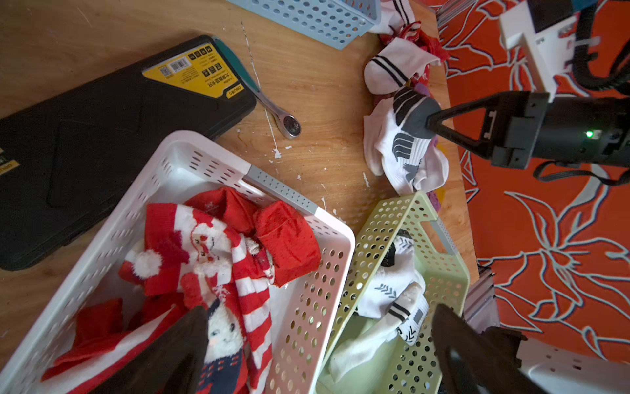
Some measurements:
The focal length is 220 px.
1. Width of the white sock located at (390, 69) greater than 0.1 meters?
Nope.
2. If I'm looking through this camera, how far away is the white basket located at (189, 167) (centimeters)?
It's about 22.8 centimeters away.
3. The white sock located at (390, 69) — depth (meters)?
Estimated at 0.400 meters.
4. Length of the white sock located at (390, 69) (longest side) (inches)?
It comes to about 4.6 inches.
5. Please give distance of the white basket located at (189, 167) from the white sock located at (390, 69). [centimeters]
It comes to 36.5 centimeters.
